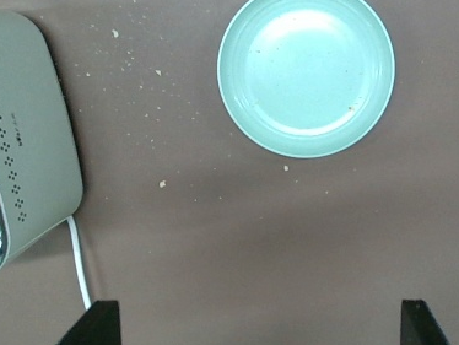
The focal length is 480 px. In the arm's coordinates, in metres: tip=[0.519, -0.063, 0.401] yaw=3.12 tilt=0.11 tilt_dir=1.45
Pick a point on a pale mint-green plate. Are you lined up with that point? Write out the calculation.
Pale mint-green plate: pixel (306, 66)
Where the gripper would land: (287, 115)
Error right in the image: about 0.023 m
Error up in the image: about 0.056 m
Image right, in the arm's axes = (cos(yaw), sin(yaw)) = (cos(3.12), sin(3.12)) = (-1.000, 0.022)
Image up, in the arm's axes = (-sin(yaw), cos(yaw)) = (-0.022, -1.000)
Move = error right * image right + error up * image up = 0.023 * (-1.000, 0.022) + 0.056 * (-0.022, -1.000) = (-0.024, -0.055) m
Target = tip + move = (0.519, -0.063) + (-0.024, -0.055) = (0.495, -0.118) m
Distance to move = sqrt((-0.024)^2 + (-0.055)^2) = 0.060 m
Lined up (within 0.02 m)? 0.060 >= 0.02, so no
